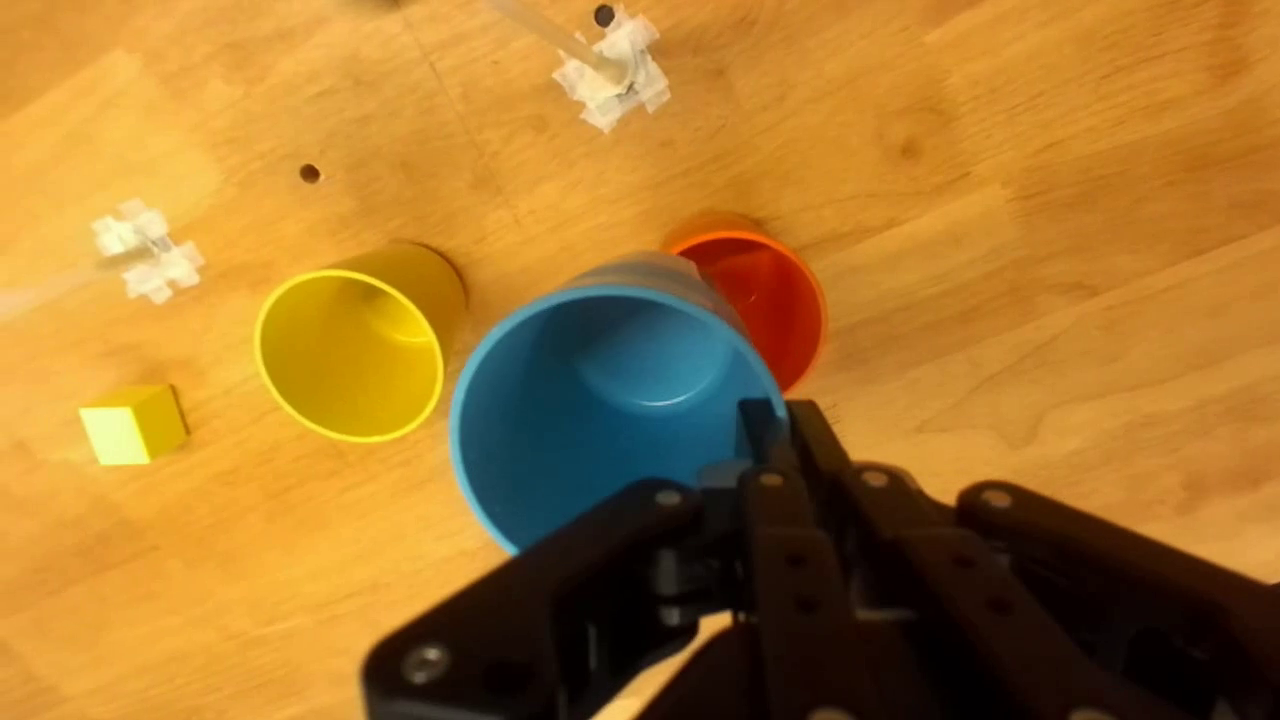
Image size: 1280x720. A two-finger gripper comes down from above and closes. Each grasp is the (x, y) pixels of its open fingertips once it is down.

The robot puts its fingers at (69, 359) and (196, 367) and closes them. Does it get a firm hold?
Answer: No

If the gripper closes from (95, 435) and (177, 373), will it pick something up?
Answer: Yes

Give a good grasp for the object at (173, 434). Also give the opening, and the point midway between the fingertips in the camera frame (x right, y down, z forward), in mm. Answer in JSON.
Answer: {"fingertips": [[78, 398], [203, 412]], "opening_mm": 68, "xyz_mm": [-274, 22, 401]}

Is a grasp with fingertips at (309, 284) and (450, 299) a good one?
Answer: No

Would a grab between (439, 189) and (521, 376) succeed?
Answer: No

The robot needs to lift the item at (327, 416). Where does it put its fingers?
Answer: [[293, 261], [453, 398]]

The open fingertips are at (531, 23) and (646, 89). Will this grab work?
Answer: Yes

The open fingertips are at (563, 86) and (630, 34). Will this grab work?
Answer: Yes

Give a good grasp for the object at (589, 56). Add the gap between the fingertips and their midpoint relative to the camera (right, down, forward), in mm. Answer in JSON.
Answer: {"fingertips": [[573, 86], [622, 32]], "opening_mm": 30, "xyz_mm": [-20, -131, 315]}

